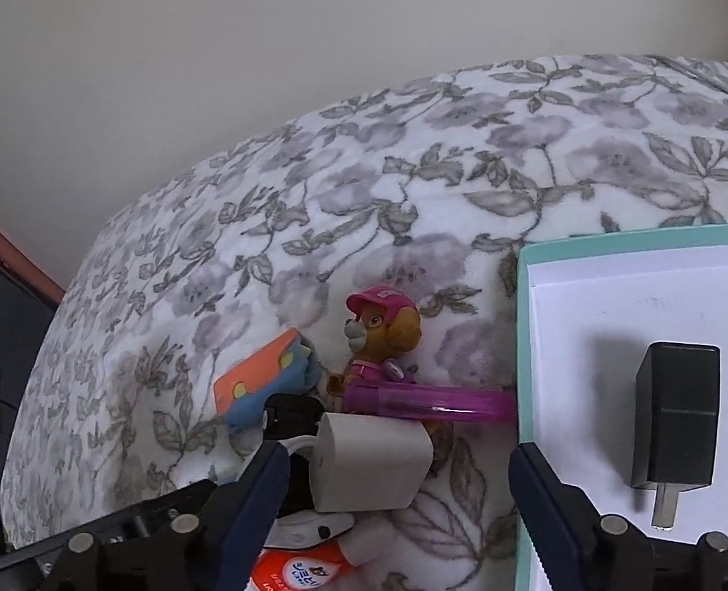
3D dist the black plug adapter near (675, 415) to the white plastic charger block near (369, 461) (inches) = 4.4
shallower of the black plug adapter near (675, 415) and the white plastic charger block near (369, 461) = black plug adapter
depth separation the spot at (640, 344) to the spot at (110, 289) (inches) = 13.4
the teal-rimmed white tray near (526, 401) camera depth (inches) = 5.4
